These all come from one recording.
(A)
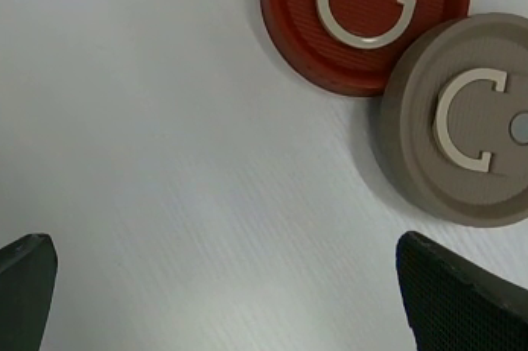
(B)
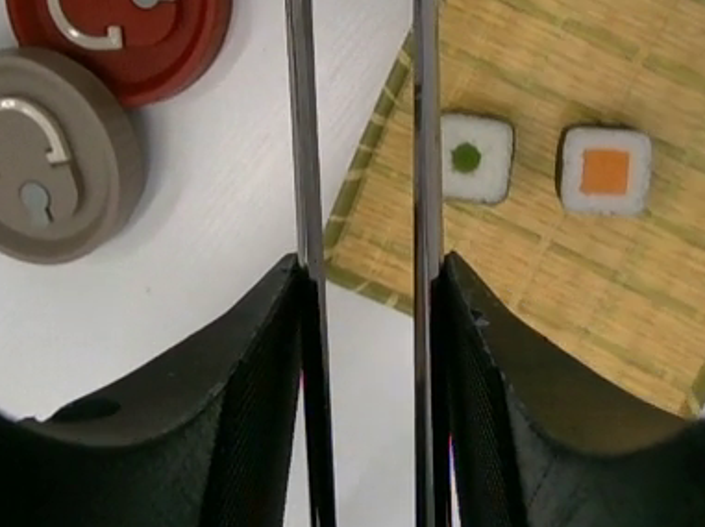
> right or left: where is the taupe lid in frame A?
right
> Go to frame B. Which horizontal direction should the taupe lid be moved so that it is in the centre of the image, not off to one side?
right
